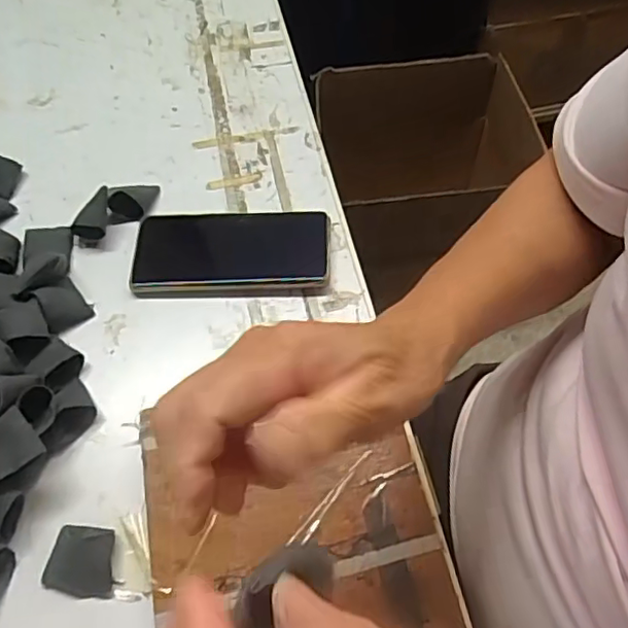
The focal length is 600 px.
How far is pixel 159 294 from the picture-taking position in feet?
1.65

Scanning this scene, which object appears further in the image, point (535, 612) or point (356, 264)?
point (356, 264)

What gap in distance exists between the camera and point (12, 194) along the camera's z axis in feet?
1.83

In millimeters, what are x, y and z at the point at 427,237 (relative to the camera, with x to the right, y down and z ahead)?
(199, -135, 1027)

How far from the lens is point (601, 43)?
4.046ft

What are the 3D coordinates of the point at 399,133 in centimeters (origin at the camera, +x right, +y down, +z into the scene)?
(17.8, -37.3, 120.5)

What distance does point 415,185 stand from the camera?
1.35 metres

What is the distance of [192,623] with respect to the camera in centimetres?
15.3

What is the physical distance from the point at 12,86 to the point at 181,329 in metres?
0.34

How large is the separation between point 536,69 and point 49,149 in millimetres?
1073

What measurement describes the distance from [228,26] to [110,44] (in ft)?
0.42

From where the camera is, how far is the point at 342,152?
3.993ft

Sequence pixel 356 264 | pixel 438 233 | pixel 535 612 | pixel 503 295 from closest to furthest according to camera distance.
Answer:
1. pixel 503 295
2. pixel 535 612
3. pixel 356 264
4. pixel 438 233

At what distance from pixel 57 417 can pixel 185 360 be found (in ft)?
0.31

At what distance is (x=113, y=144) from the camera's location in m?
0.59

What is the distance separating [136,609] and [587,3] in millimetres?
1280

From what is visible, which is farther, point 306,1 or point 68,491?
point 306,1

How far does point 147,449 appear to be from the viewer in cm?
42.8

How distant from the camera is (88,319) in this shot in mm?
497

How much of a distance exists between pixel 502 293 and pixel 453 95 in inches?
37.92

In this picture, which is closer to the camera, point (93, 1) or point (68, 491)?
point (68, 491)

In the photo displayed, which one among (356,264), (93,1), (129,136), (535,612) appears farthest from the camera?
(93,1)

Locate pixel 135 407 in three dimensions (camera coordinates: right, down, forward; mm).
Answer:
(-127, 66, 450)
